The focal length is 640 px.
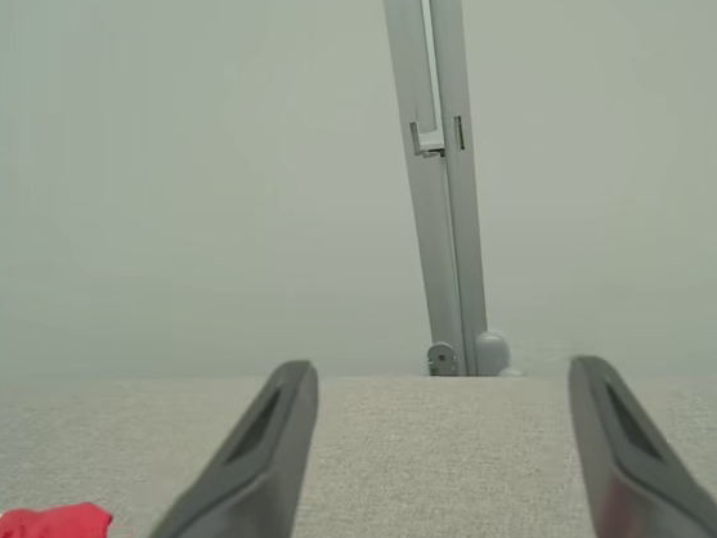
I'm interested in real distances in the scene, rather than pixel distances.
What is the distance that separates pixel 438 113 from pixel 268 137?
0.637 feet

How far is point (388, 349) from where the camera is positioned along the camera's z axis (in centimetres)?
80.2

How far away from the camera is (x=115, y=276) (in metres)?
0.875

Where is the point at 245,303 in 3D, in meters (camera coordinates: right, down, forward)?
(-0.145, 0.046, 0.834)

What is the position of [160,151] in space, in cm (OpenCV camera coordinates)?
(-23.2, -13.7, 78.9)

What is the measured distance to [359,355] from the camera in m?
0.817

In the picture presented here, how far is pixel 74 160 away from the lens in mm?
826

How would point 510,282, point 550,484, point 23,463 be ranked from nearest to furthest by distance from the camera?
1. point 550,484
2. point 23,463
3. point 510,282

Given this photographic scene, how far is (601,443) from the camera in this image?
0.283 feet

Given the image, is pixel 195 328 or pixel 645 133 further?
pixel 195 328

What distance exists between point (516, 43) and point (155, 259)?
0.512m

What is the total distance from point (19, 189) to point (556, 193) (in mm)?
674

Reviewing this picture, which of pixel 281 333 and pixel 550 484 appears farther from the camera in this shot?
pixel 281 333

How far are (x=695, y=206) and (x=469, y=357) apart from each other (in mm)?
312

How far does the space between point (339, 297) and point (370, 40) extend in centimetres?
29.7

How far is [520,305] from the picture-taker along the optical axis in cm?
74.6

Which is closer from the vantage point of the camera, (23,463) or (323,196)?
(23,463)

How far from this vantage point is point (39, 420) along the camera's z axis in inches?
19.49

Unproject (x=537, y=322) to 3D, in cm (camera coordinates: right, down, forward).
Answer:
(21.4, 6.4, 74.7)

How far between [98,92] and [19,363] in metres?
0.454

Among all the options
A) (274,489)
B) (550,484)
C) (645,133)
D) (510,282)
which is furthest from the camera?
(510,282)

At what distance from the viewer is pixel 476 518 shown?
0.309 m

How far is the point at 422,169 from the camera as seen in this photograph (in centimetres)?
71.3
